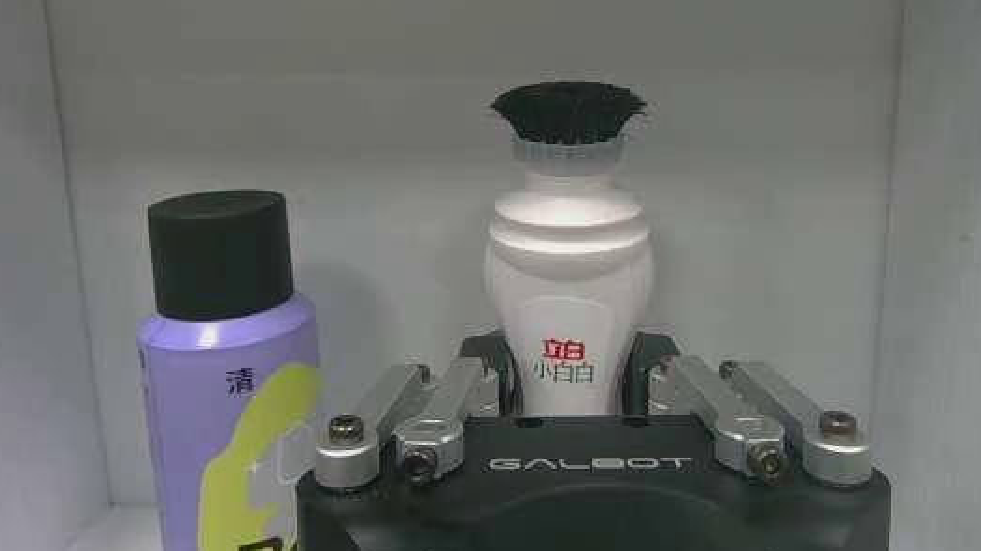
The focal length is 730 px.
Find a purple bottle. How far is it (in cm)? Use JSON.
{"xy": [228, 350], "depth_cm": 17.5}
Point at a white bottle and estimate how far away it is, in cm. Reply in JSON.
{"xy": [568, 262], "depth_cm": 16.6}
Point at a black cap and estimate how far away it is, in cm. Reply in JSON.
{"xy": [219, 243], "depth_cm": 17.3}
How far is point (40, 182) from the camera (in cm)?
21.9
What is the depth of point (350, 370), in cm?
24.4
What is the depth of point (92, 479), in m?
0.238
